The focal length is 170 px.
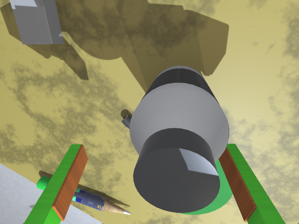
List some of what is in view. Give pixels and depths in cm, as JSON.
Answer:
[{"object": "block", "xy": [37, 21], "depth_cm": 13.3}, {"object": "marker", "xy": [87, 199], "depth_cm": 21.6}, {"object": "bottle", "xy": [178, 141], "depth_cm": 5.5}]

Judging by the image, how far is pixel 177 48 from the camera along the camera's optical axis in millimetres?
137

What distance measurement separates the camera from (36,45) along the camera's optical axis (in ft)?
0.517

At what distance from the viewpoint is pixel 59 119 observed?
18.8 centimetres

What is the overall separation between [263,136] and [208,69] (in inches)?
3.29

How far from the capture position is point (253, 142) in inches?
6.25

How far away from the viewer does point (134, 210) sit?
229 mm

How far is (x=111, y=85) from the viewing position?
6.32 inches

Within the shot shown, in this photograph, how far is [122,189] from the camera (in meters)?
0.216

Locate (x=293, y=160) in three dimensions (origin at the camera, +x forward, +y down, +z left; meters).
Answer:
(0.159, 0.046, -0.137)

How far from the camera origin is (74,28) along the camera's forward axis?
0.476 ft

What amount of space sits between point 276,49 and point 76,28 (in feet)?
0.536

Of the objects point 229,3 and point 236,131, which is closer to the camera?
point 229,3

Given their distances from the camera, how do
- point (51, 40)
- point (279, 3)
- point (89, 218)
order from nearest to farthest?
point (279, 3)
point (51, 40)
point (89, 218)

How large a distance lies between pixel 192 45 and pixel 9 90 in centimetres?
19.9

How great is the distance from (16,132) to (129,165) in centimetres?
14.9

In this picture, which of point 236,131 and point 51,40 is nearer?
point 51,40

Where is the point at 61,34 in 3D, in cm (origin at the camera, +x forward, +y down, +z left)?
(14.8, -6.9, 7.8)
